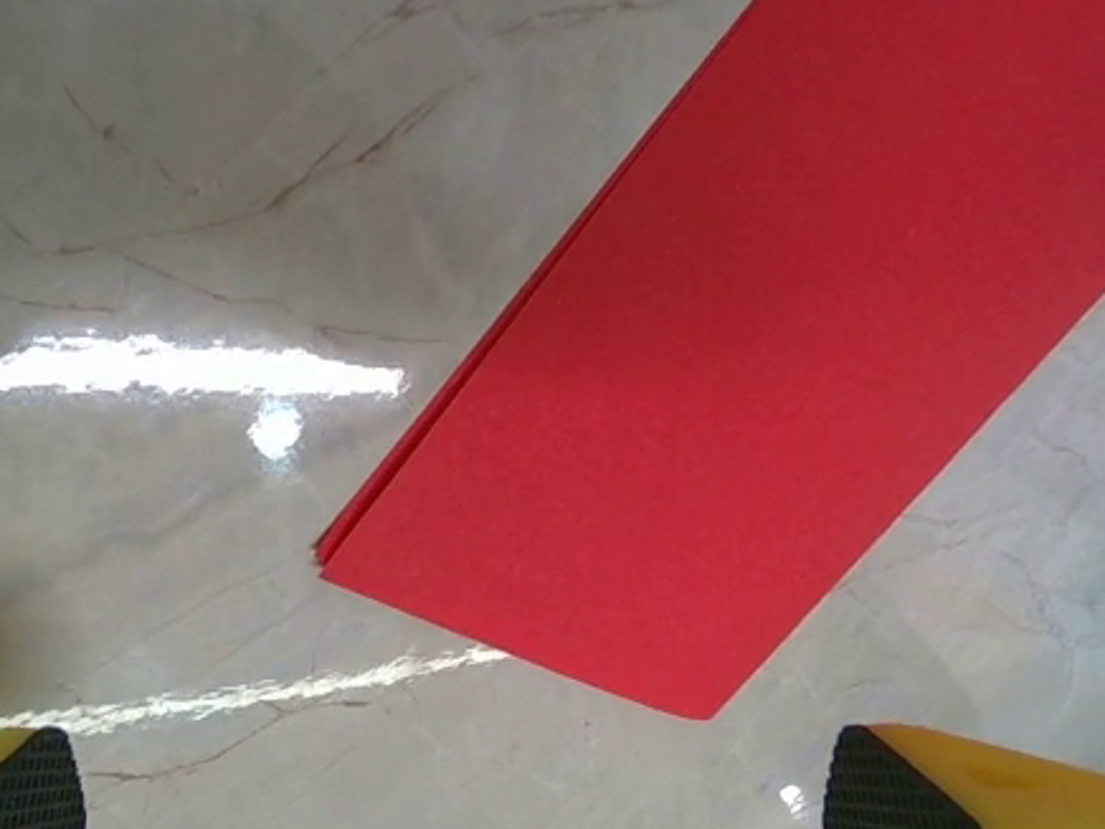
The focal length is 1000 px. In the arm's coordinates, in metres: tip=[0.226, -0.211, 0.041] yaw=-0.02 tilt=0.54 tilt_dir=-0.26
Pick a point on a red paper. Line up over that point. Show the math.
Red paper: pixel (999, 64)
Spot straight below the gripper: (329, 602)
Error right in the picture ≈ 0.090 m
Error up in the picture ≈ 0.049 m
Picture right, in the arm's axes = (cos(yaw), sin(yaw)) = (cos(-0.02), sin(-0.02)) = (1.000, -0.020)
Picture up, in the arm's axes = (-sin(yaw), cos(yaw)) = (0.020, 1.000)
Move = error right * picture right + error up * picture up = 0.090 * (1.000, -0.020) + 0.049 * (0.020, 1.000) = (0.091, 0.047) m
Target = tip + move = (0.226, -0.211) + (0.091, 0.047) = (0.317, -0.164) m
Length of the move = sqrt(0.091^2 + 0.047^2) = 0.102 m
Lined up to begin with (within 0.02 m)? 0.102 >= 0.02, so no
